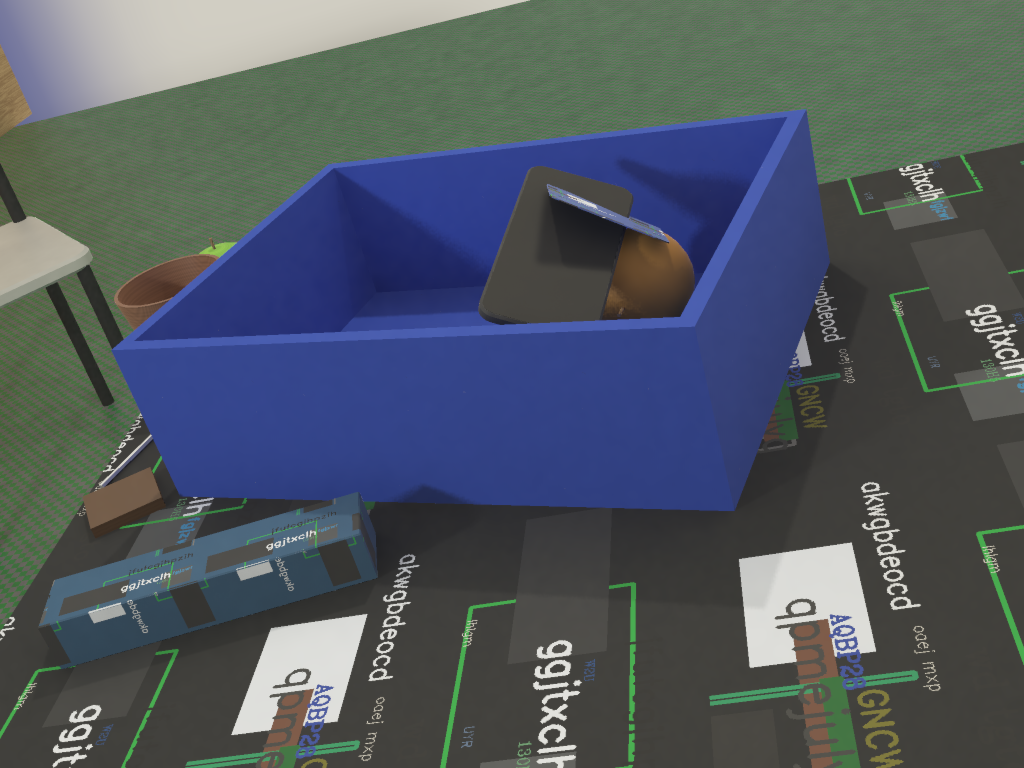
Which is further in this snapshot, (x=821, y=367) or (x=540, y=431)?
(x=821, y=367)

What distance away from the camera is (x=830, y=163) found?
3.004 metres

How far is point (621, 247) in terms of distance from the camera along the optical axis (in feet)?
2.861

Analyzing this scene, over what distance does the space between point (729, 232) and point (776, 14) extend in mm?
3666

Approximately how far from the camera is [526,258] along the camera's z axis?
0.839m

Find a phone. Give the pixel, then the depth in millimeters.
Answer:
(556,253), 847 millimeters

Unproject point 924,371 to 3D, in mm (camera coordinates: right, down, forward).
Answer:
(255, -8, 788)

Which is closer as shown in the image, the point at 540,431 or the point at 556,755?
the point at 556,755

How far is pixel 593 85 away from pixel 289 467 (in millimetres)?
3353

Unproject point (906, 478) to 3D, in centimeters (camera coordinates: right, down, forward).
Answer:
(21.7, 5.2, 70.2)

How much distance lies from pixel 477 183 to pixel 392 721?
49.3 cm

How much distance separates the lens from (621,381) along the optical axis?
27.44 inches

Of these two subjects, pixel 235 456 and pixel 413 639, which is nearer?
pixel 413 639

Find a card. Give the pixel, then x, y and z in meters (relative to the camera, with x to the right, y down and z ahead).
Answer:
(606,213), at (0.064, -0.115, 0.863)

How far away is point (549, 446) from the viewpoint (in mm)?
742

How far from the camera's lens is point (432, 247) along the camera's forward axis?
105.9 cm

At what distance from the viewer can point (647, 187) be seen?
0.955 m

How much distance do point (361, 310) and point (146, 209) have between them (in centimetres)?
324.8

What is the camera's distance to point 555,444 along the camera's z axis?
739 millimetres
